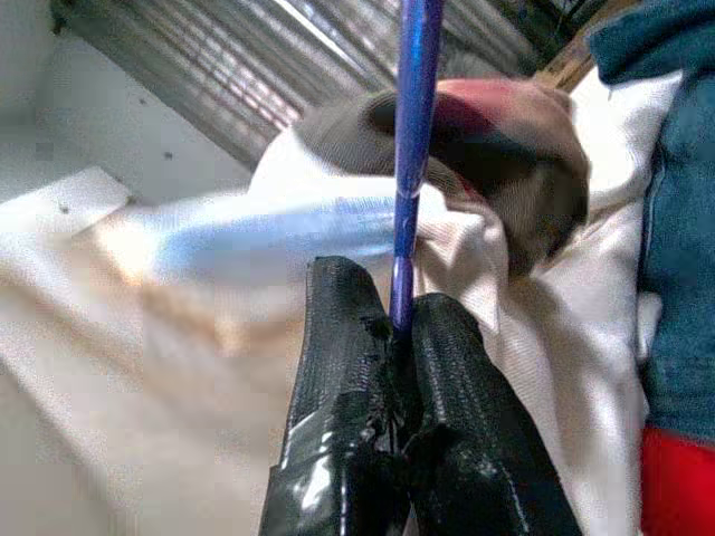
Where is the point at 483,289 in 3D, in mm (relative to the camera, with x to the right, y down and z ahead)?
(35, 7, 127)

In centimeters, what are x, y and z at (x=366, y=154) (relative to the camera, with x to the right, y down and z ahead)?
(0.3, -3.0, 12.2)

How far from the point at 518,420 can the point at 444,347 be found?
1.5cm

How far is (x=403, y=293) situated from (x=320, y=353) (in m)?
0.027

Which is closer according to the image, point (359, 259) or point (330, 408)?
point (330, 408)

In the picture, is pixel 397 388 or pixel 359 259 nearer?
pixel 397 388

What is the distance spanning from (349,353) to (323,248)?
0.181 feet

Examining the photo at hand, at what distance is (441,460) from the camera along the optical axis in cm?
5.9

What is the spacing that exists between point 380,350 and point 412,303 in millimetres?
23

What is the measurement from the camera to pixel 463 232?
0.402ft

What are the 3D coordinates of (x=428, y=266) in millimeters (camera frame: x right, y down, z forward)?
(20, 0, 126)

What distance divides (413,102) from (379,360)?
0.040m

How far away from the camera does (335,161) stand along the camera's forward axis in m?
0.123

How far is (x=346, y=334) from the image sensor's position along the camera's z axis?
0.226ft

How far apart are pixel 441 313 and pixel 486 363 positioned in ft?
0.046

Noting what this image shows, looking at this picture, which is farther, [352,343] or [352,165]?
[352,165]

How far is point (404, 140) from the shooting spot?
73mm

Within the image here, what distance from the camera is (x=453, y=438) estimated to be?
6.0cm

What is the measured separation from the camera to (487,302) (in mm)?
128

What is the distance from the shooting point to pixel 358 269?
89 millimetres

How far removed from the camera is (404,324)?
8.4 cm
